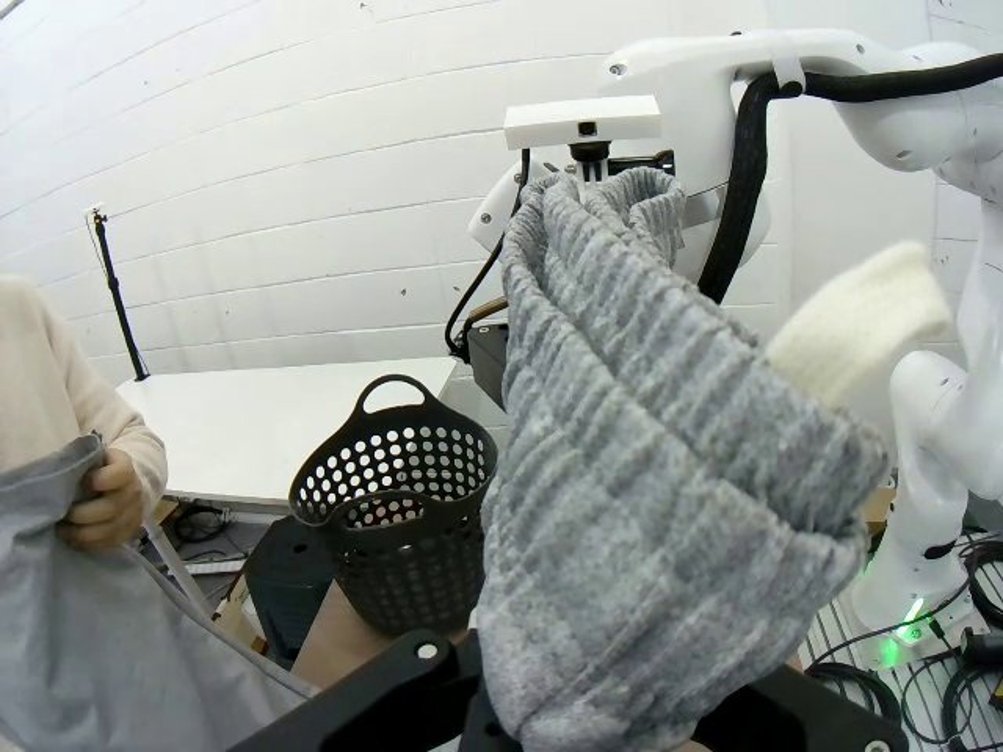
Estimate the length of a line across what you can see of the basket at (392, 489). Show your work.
True span ~ 26.7 cm
Edges: (346, 596), (472, 421)
Span in pixels = sqrt((472 - 346)**2 + (596 - 421)**2) = 216 px
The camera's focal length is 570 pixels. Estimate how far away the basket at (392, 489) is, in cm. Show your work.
Depth = focal length * true span / span in pixels = 570 * 26.7 / 216 = 70.5 cm
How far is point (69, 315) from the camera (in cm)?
190.7
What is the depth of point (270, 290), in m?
1.760
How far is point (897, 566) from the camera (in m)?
0.607
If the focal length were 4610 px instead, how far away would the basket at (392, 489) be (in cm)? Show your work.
Depth = focal length * true span / span in pixels = 4610 * 26.7 / 216 = 569.8 cm
